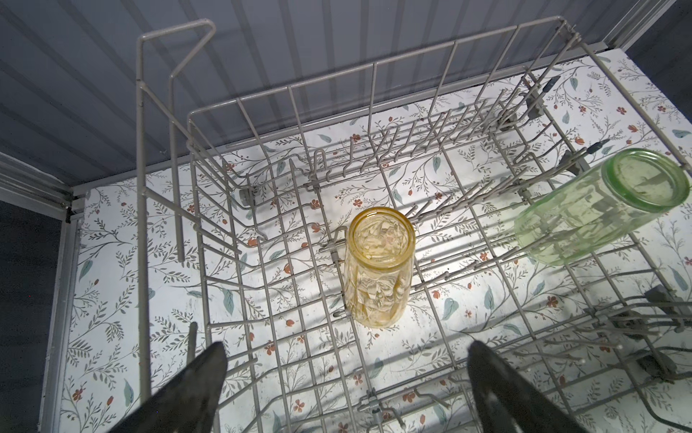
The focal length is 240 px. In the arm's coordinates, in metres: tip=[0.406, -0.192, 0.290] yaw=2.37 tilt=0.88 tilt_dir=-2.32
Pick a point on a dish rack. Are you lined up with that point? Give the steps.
Dish rack: at (275, 247)
Where the gripper would land if lowered vertically: (352, 336)
Gap right in the picture ≈ -0.123 m
Gap up in the picture ≈ 0.122 m
Picture right, in the arm's axes = (cos(yaw), sin(yaw)) = (cos(2.37), sin(2.37)) = (-0.717, 0.697)
Picture up, in the arm's axes = (-sin(yaw), cos(yaw)) = (-0.697, -0.717)
Move = gap right · picture right + gap up · picture up = -0.123 · (-0.717, 0.697) + 0.122 · (-0.697, -0.717) = (0.003, -0.173) m
Goal = tip + move = (0.406, -0.192) + (0.003, -0.173) = (0.409, -0.365) m
Length of the move = √(0.003² + (-0.173)²) = 0.173 m
Lined up (within 0.02 m)? 0.173 ≥ 0.02, so no
